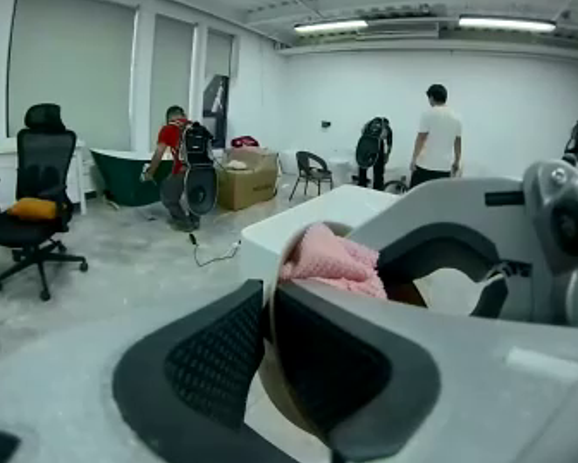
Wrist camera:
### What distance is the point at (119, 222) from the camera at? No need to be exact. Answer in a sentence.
I'd estimate 236 cm.

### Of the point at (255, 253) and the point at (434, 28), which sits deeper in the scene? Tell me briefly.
The point at (434, 28).

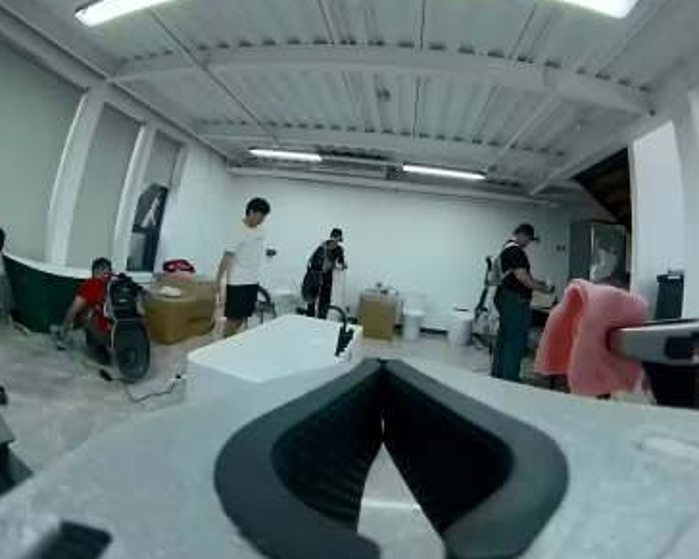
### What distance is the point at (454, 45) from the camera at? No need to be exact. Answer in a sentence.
I'd estimate 163 cm.

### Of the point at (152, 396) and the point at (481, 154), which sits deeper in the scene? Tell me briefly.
The point at (481, 154).

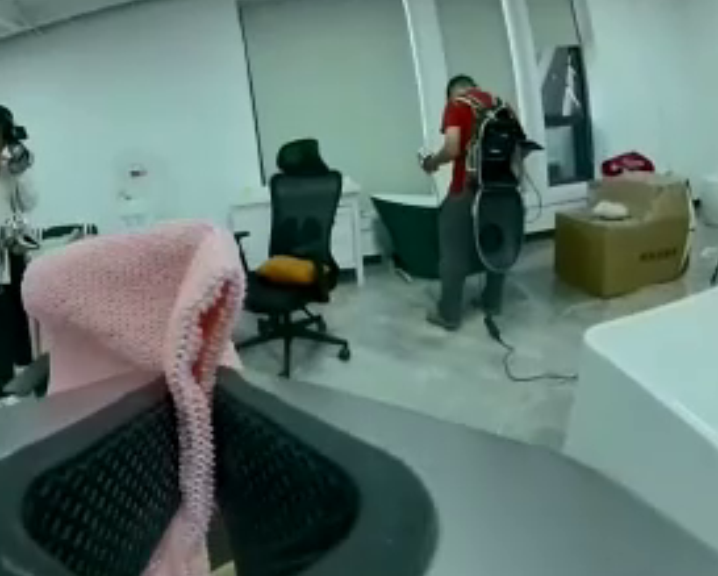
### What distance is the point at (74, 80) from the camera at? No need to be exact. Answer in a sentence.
I'd estimate 255 cm.

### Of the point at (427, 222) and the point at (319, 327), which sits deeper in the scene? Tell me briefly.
The point at (427, 222).

